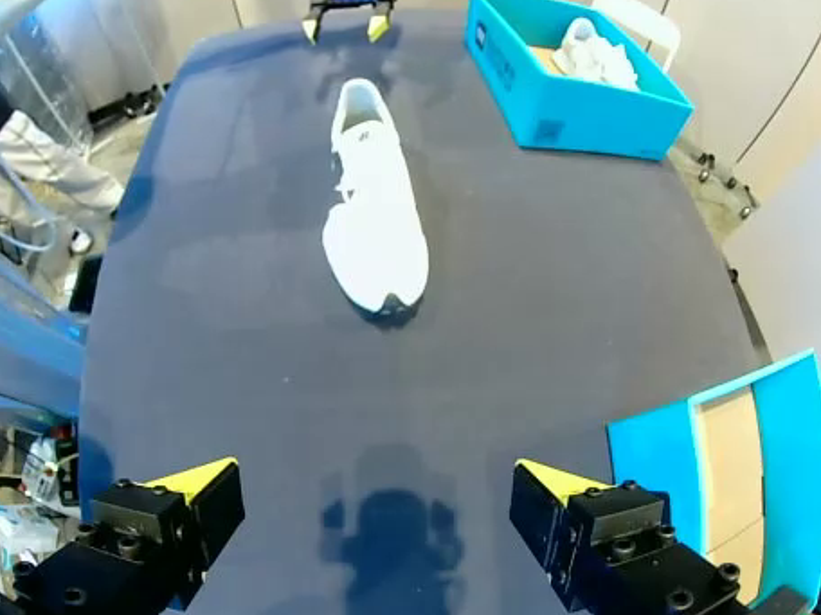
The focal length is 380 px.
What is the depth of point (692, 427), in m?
0.218
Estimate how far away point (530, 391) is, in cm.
37.6
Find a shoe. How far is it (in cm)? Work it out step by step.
Pixel: (375, 245)
Endpoints: (333, 207), (410, 187)
Apparent span = √((410 - 333)² + (207 - 187)²) = 80 px
Real span ≈ 8.3 cm
Distance from the camera = focal length × real span / apparent span = 380 × 8.3 / 80 = 39.4 cm
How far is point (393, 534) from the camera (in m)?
0.332
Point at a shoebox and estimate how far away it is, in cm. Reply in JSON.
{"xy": [559, 112], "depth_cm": 42.5}
